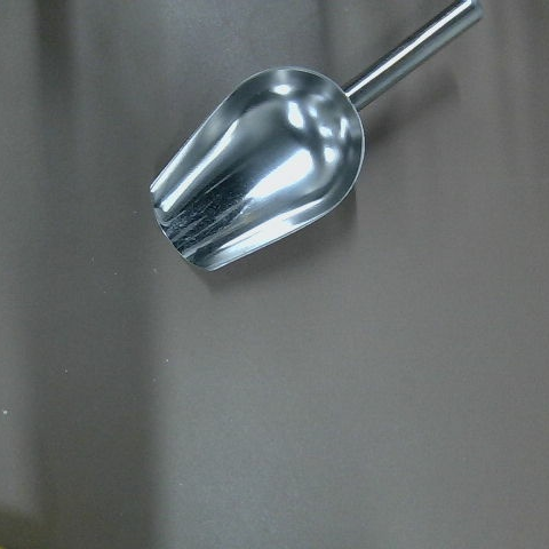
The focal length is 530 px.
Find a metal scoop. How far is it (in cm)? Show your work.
Pixel: (263, 165)
Endpoints: (273, 68), (362, 162)
Span in pixels = sqrt((362 - 273)**2 + (162 - 68)**2) = 129 px
True span ~ 8.0 cm
Distance = focal length * true span / span in pixels = 530 * 8.0 / 129 = 32.9 cm
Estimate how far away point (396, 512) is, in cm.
37.1
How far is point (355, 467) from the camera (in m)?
0.37
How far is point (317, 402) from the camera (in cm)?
37.0
